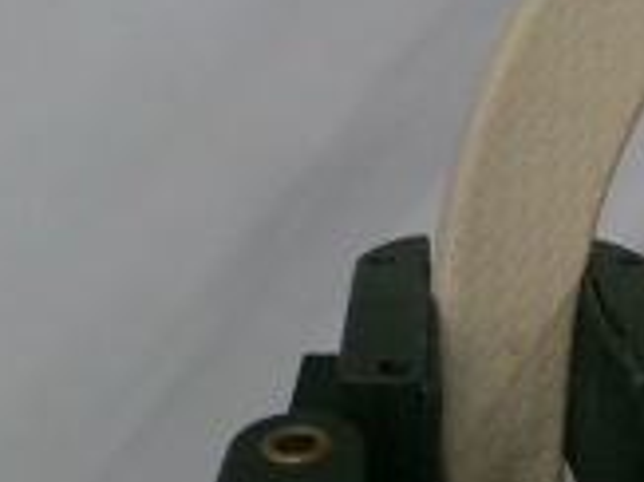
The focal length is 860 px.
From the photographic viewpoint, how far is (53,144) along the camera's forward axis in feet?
0.649

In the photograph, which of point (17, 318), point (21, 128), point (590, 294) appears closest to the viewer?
point (590, 294)

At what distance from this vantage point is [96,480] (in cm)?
15.8

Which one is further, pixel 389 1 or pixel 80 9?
pixel 80 9

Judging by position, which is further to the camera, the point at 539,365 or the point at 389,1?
the point at 389,1

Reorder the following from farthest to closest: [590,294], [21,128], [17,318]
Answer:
1. [21,128]
2. [17,318]
3. [590,294]

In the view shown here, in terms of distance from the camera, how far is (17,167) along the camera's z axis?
0.647 feet

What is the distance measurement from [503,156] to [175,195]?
114 millimetres

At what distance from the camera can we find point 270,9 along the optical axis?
20.3cm

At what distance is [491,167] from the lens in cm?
7.9

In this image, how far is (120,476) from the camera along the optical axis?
157mm

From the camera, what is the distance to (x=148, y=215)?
0.183 m

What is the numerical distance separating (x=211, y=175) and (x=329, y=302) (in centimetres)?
4.0

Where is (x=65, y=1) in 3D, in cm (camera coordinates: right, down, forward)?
(-6.2, -5.8, 21.9)

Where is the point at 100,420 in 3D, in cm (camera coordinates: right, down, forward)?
(-4.0, 3.3, 16.3)

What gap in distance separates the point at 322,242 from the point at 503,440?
0.295 ft

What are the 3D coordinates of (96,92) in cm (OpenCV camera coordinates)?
(-5.1, -3.4, 20.3)

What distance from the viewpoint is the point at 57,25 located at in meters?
0.215

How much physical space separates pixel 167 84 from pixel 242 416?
82 millimetres

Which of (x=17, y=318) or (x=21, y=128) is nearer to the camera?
(x=17, y=318)

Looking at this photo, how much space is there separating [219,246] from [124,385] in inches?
1.27

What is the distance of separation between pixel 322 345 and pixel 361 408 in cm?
8.6

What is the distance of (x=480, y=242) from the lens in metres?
0.079
